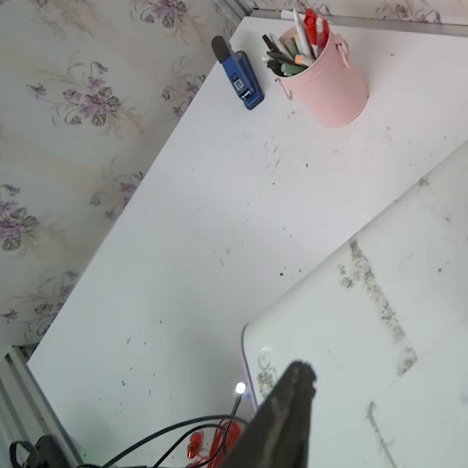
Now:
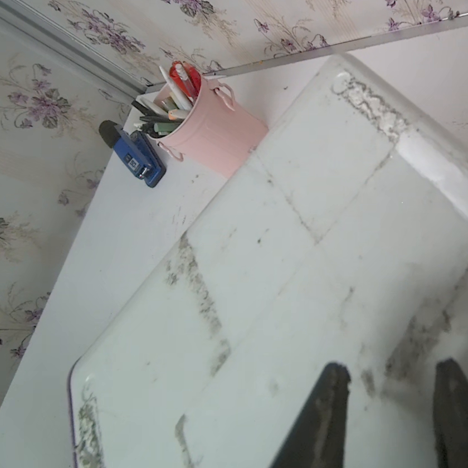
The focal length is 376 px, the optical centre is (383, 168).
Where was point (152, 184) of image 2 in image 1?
[249, 106]
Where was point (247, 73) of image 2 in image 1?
[355, 28]
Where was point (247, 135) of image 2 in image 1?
[351, 92]
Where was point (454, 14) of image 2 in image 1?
out of view
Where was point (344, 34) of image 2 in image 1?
[461, 17]
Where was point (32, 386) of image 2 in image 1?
[122, 248]
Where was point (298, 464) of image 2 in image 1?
on the gripper
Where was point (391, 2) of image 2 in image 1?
out of view
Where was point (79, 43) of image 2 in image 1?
out of view
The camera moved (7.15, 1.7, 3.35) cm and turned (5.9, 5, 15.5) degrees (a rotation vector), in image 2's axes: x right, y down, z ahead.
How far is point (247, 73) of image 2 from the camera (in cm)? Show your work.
Same point in image 1: (355, 28)
Lens distortion: small, but non-square pixels can throw off triangulation
Depth by eye: about 60.9 cm
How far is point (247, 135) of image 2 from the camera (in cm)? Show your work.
Same point in image 1: (351, 92)
Lens distortion: small, but non-square pixels can throw off triangulation
Depth by eye: about 49.6 cm
